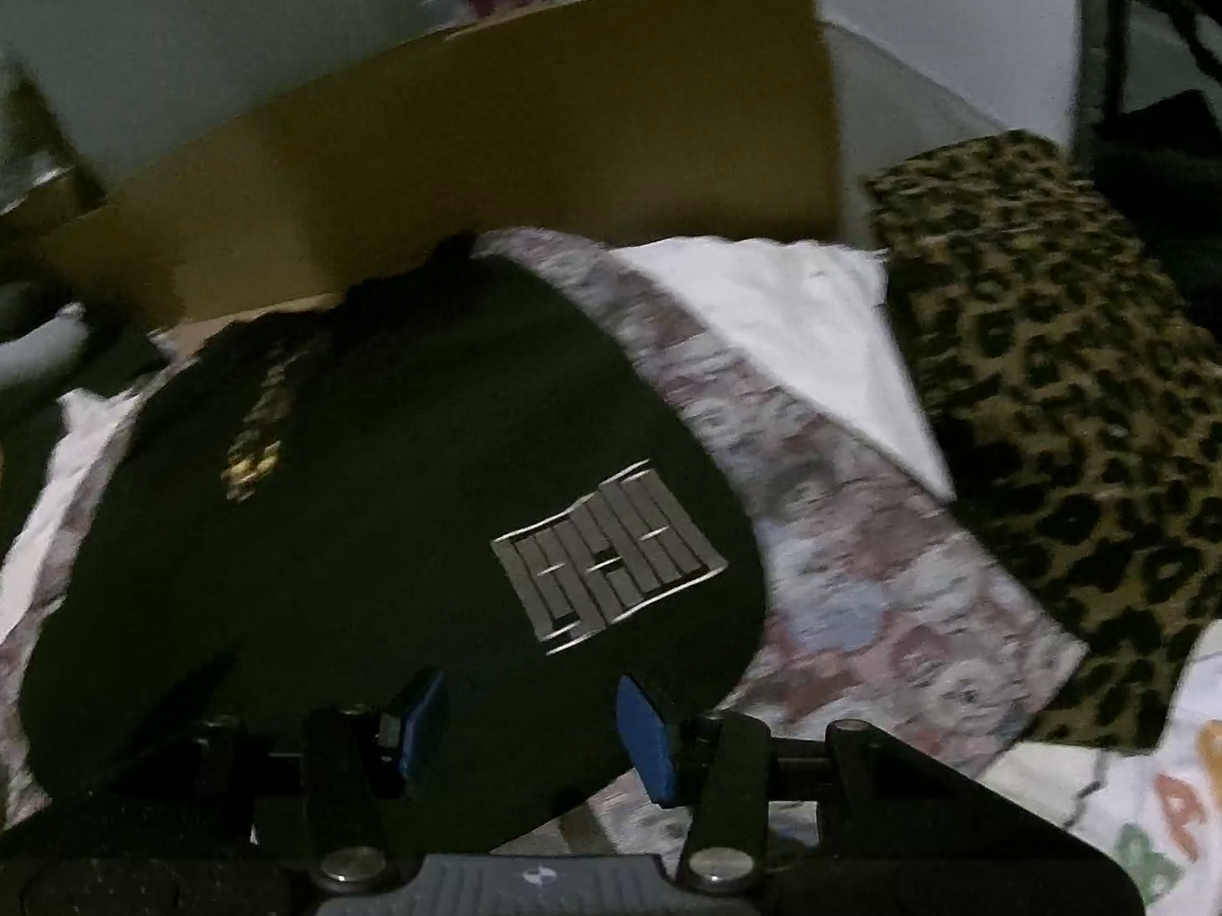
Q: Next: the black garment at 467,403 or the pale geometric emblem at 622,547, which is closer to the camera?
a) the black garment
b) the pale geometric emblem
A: b
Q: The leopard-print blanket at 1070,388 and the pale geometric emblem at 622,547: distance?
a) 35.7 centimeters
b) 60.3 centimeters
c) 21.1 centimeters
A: c
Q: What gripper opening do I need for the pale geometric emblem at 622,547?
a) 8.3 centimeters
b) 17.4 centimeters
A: a
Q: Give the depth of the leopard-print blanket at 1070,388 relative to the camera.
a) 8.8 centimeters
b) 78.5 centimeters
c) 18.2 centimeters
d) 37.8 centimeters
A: c
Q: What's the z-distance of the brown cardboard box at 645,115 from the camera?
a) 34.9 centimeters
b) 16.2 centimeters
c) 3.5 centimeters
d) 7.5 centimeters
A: a
